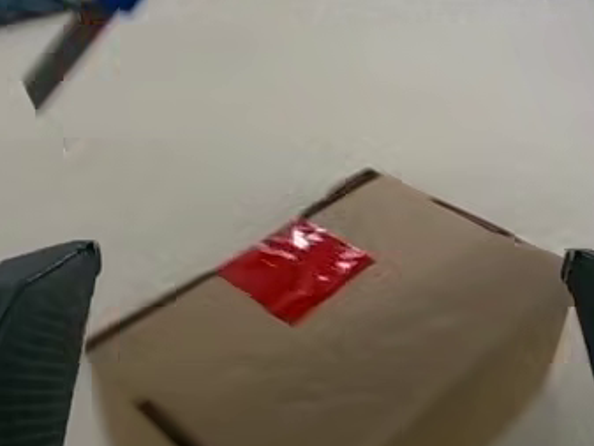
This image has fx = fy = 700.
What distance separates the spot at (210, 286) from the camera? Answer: The camera is 22.5 centimeters from the spot at (210, 286).
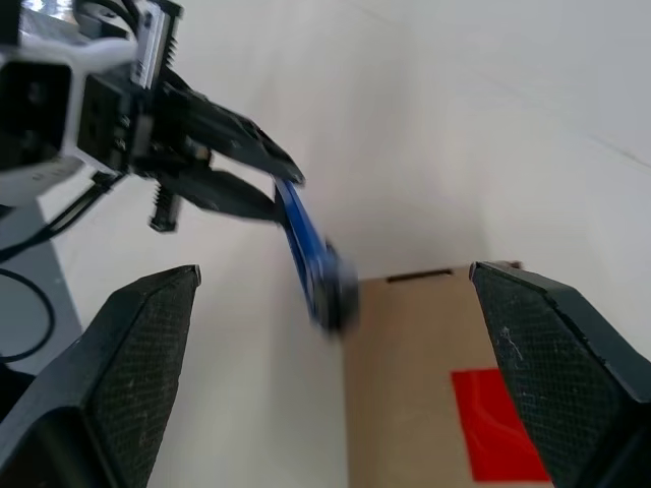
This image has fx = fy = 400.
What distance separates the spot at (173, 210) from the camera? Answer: The camera is 20.3 centimeters from the spot at (173, 210).
